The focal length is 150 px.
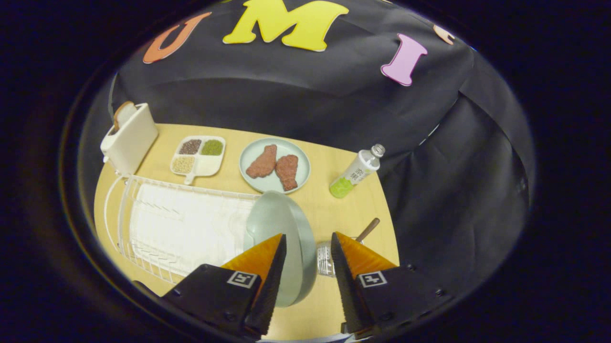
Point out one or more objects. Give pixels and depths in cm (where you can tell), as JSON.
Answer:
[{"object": "bottle", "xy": [355, 172], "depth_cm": 35.0}, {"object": "wooden table", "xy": [329, 209], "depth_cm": 42.5}, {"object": "cream toaster", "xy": [130, 138]}, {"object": "brown spoon handle", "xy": [368, 229], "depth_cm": 25.6}, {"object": "pale green plate", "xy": [274, 219]}, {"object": "white wire dish rack", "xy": [191, 191]}]

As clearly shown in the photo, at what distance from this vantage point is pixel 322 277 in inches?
11.71

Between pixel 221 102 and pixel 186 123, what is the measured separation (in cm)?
20.7

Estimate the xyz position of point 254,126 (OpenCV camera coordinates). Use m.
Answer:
(-0.224, -0.226, 0.561)

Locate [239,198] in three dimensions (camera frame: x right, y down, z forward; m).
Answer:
(-0.169, 0.065, 0.342)

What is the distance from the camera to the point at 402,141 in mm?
684

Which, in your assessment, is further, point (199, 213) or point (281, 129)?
point (281, 129)

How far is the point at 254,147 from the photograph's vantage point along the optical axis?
44.6 centimetres

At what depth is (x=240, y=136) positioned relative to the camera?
48.8 centimetres

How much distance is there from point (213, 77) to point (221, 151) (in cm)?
30.8

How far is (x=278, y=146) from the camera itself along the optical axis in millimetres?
483

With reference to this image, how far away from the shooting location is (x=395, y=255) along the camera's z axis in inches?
15.02

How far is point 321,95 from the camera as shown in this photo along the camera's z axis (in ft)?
1.55

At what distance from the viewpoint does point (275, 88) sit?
42.8 cm

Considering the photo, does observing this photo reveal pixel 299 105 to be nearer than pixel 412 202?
Yes

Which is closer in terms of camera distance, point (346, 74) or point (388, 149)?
point (346, 74)

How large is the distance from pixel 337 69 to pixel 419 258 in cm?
109.0

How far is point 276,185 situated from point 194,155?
28.2 cm
